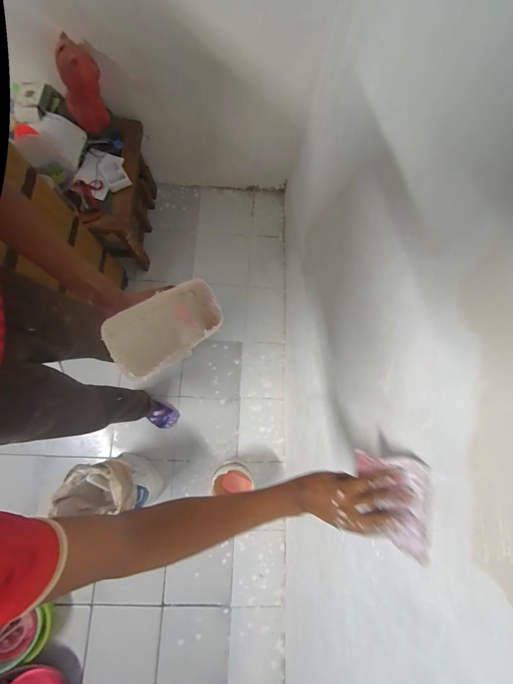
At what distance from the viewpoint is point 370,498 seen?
39.8cm

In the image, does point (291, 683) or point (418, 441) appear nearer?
point (418, 441)

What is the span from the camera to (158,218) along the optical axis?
1520 mm

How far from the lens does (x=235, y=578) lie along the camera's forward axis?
1.260 metres

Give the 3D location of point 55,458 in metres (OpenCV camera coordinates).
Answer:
(-0.906, 0.524, 1.291)

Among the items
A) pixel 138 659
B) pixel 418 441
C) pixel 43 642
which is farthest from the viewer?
pixel 138 659

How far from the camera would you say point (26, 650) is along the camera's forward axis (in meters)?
1.026

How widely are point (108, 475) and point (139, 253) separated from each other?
938mm

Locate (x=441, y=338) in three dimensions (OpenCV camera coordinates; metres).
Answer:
(0.232, -0.004, 0.361)

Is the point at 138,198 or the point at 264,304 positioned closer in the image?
the point at 138,198

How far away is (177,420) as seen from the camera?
1351 mm

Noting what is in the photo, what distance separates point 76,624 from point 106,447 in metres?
0.680

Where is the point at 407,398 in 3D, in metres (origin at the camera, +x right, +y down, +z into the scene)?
(0.224, 0.084, 0.425)

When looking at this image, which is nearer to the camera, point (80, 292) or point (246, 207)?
point (80, 292)

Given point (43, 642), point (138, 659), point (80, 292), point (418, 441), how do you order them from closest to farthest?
point (418, 441), point (80, 292), point (43, 642), point (138, 659)

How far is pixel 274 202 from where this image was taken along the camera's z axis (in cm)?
149.7

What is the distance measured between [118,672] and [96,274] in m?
1.603

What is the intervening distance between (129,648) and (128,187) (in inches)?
72.47

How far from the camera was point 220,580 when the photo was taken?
4.107ft

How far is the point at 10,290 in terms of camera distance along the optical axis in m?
0.585

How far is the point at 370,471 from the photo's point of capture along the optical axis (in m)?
0.419

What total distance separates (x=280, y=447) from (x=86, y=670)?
3.745ft

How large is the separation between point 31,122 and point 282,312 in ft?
4.063
